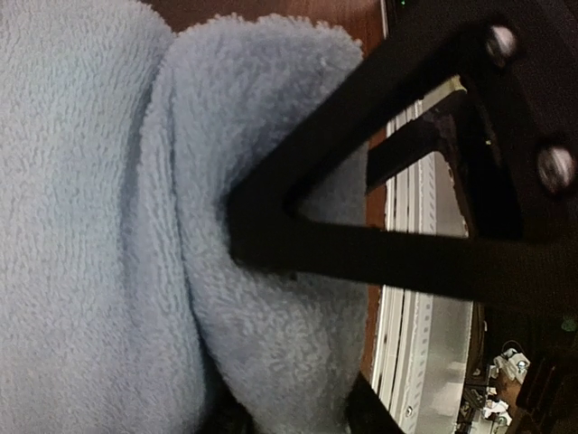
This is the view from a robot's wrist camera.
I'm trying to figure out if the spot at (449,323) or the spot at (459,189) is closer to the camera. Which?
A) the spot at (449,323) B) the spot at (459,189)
B

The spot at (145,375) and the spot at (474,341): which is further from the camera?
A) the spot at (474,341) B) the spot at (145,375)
A

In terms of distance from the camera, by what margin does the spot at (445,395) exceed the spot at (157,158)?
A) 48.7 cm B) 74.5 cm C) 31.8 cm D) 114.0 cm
C

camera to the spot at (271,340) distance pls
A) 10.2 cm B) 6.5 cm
B

